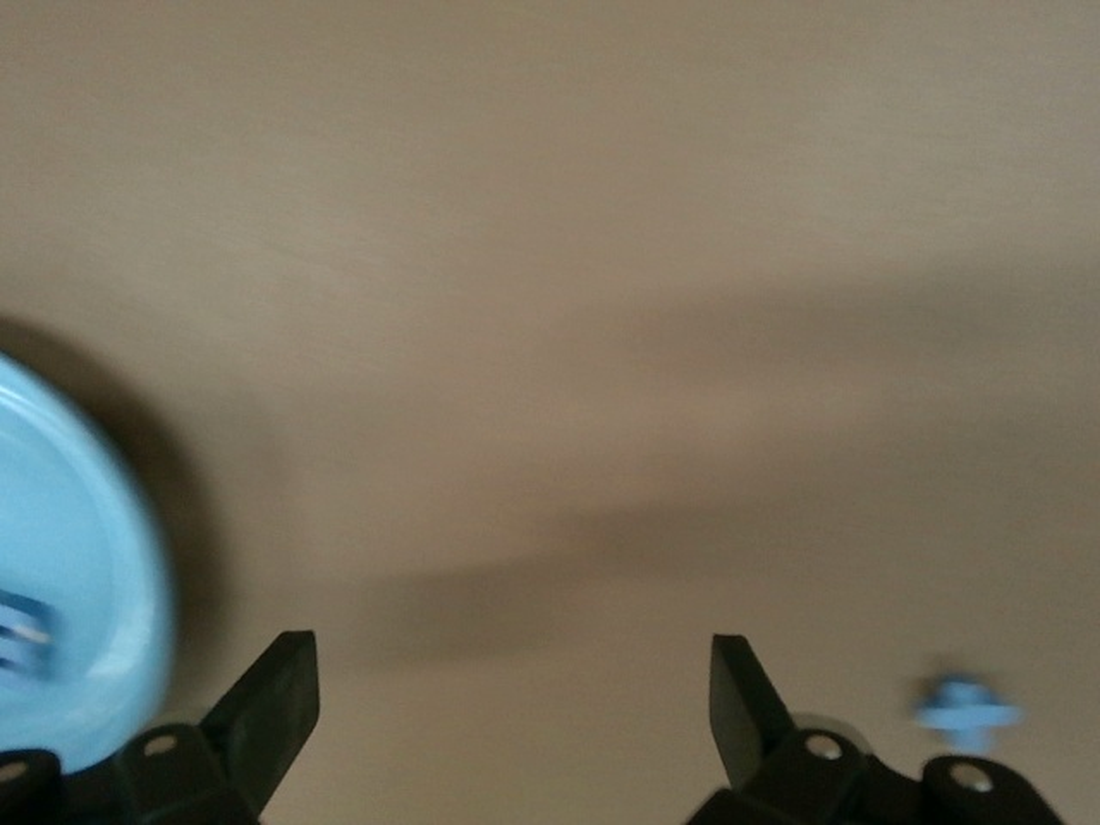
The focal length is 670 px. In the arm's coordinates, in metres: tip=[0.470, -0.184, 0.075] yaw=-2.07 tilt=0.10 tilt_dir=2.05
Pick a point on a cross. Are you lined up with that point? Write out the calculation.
Cross: at (965, 708)
Where the gripper would land: (539, 550)
Offset right in the picture ≈ 0.156 m
Offset up in the picture ≈ -0.060 m
Picture right, in the arm's axes = (cos(yaw), sin(yaw)) = (cos(-2.07), sin(-2.07)) = (-0.479, -0.878)
Picture up, in the arm's axes = (-sin(yaw), cos(yaw)) = (0.878, -0.479)
Move = offset right · picture right + offset up · picture up = 0.156 · (-0.479, -0.878) + (-0.060) · (0.878, -0.479) = (-0.127, -0.108) m
Goal = tip + move = (0.470, -0.184) + (-0.127, -0.108) = (0.343, -0.292) m
Distance to move = √((-0.127)² + (-0.108)²) = 0.167 m
Lined up (within 0.02 m)? 0.167 ≥ 0.02, so no
